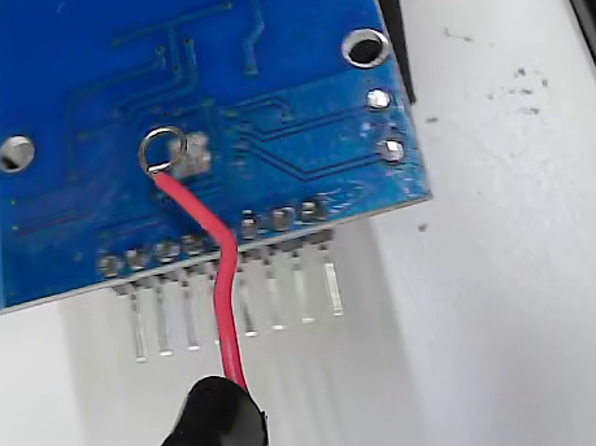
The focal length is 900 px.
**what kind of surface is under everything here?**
It's a pale, whitish surface with some dark specks and smudges.

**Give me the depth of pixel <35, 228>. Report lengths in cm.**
~16.6 centimeters

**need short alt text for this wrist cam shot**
Close-up of a blue circuit board with a row of metal pins, and a red tool tipped with a small wire loop held over it.

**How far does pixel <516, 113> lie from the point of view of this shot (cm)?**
~23.7 centimeters

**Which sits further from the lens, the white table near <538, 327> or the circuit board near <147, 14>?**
the white table

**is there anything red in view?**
Yes, there's a bent red piece with a loop at its end.

